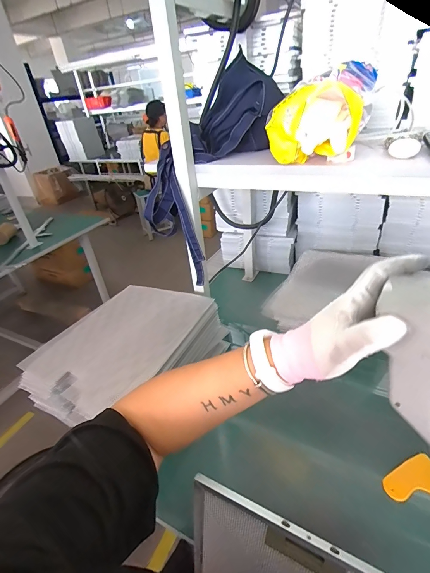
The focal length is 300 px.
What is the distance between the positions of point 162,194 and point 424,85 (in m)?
0.69

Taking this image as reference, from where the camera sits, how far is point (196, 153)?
614 mm

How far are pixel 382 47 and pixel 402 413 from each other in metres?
0.84

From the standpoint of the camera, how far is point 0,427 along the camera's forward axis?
1458 millimetres

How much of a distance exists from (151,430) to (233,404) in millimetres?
103

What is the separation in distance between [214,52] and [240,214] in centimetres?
43.9

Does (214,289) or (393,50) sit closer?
(393,50)

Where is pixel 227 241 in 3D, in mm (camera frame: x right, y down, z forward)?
(44, -162, 1083)

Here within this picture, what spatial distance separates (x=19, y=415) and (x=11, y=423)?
50mm

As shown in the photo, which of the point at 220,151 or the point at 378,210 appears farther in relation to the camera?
the point at 378,210

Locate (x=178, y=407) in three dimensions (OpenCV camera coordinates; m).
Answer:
(-0.042, 0.136, 0.340)

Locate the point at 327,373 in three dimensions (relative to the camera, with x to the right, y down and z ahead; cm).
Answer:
(10.0, 7.8, 27.0)

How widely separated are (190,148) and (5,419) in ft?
5.23

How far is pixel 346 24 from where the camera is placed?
0.71 m

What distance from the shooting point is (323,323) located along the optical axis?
0.908 feet

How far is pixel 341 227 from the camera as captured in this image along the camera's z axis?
989 mm

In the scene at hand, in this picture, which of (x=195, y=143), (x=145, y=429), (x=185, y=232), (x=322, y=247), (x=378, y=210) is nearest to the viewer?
(x=145, y=429)

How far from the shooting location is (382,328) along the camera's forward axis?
22.8 centimetres

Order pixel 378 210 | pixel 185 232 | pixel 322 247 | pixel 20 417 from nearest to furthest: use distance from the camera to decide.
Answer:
pixel 185 232 < pixel 378 210 < pixel 322 247 < pixel 20 417

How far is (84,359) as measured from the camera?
615 mm

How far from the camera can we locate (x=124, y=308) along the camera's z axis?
0.72m

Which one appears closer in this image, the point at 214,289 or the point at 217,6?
the point at 217,6

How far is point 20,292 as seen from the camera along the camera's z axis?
243.9cm
